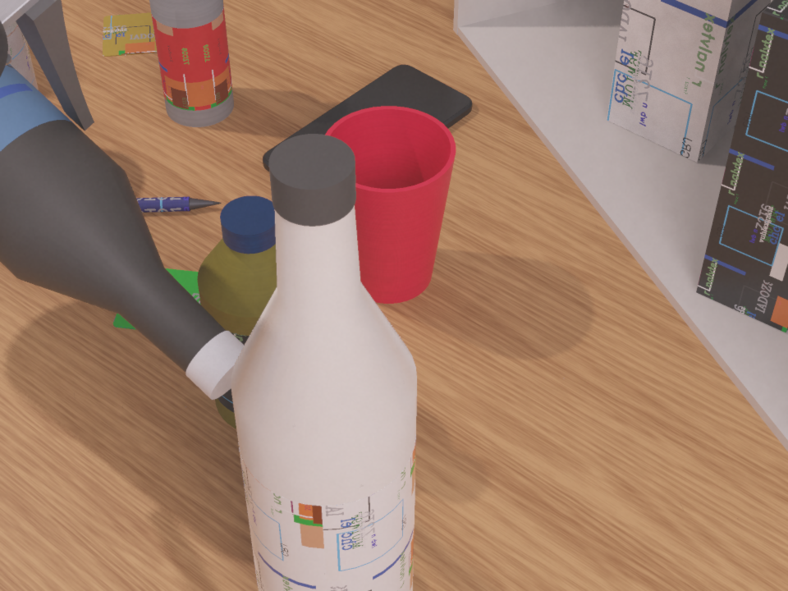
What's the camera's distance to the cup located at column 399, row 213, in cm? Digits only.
76
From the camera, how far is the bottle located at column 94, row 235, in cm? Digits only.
64
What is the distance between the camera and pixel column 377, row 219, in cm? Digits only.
77
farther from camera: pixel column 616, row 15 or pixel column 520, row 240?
pixel column 616, row 15
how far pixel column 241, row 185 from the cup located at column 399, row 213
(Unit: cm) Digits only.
18
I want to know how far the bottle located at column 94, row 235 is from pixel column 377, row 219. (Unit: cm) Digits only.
19
